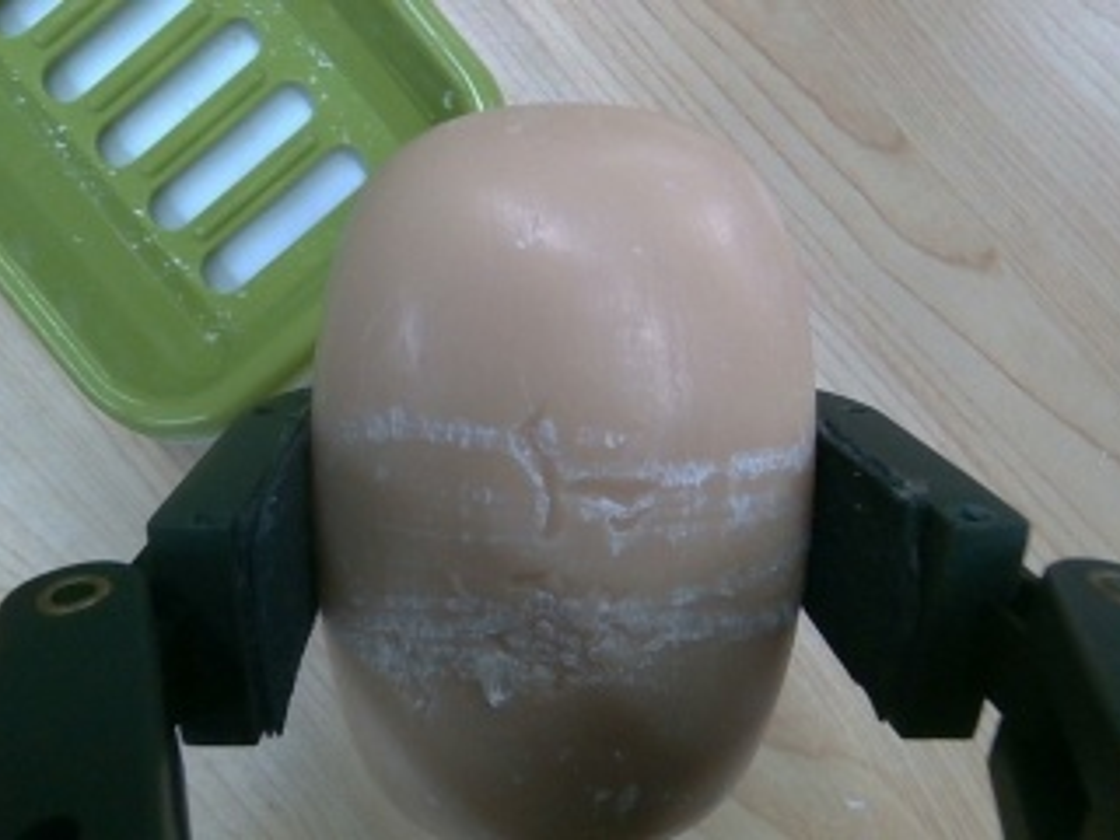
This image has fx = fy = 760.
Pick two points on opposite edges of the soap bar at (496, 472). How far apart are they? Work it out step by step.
Physical size ≈ 5.3 cm
Edges: (316, 472), (810, 472)
Size in the image = 810 - 316 = 494 px
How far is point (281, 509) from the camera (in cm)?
7.6
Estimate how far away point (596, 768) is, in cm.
7.8
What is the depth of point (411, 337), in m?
0.07
